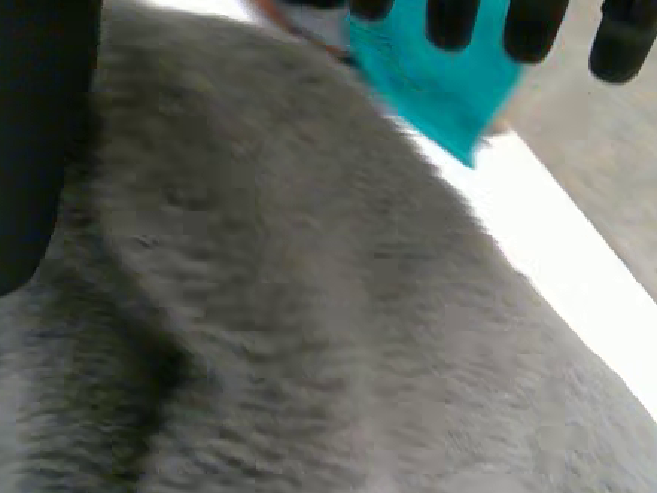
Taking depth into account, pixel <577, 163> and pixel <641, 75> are 125 mm apart.
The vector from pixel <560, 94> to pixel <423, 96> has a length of 381 mm.
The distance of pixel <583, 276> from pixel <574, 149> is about 287 mm.
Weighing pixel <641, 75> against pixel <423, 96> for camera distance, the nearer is pixel <423, 96>.
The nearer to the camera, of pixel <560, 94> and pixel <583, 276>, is pixel <583, 276>.
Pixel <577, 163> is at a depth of 737 mm.
